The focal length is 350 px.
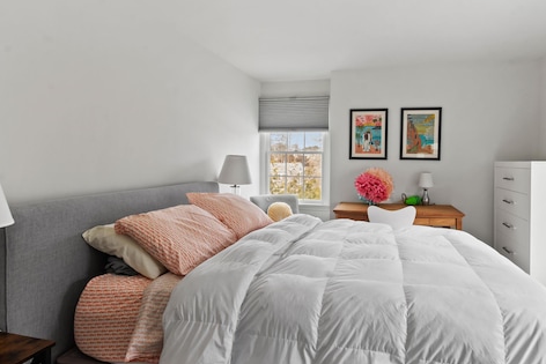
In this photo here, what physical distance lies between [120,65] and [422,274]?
2.27 metres

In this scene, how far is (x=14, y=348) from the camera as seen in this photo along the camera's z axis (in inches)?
55.3

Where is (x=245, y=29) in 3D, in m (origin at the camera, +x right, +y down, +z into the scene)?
(-0.22, -1.31, 3.02)

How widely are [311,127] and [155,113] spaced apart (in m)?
2.29

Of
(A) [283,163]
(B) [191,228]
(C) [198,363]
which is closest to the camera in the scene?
(C) [198,363]

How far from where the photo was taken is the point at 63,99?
6.80ft

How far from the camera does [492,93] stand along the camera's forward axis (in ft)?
12.4

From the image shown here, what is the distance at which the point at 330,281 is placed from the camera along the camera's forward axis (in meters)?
1.45

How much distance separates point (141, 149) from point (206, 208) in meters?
0.70

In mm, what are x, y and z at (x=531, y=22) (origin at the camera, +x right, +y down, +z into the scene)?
(2109, -1302, 2653)

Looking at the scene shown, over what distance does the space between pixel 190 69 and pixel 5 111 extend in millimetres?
1722

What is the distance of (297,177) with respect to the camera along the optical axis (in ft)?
15.7

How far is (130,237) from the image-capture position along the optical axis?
1.85 m

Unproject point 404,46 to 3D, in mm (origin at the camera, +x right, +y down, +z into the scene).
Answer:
(1303, -1340, 3343)

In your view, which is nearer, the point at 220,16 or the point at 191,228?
the point at 191,228

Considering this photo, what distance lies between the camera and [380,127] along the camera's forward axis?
164 inches

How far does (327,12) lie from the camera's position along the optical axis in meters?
2.61

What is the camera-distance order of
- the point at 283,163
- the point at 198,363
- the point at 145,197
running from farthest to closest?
the point at 283,163 > the point at 145,197 > the point at 198,363

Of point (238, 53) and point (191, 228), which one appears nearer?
point (191, 228)

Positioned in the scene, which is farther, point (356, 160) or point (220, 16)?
point (356, 160)

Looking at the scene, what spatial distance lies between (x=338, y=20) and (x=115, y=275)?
2366 millimetres

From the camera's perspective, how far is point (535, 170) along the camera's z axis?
2.74 meters

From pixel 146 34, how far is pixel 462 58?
317 cm
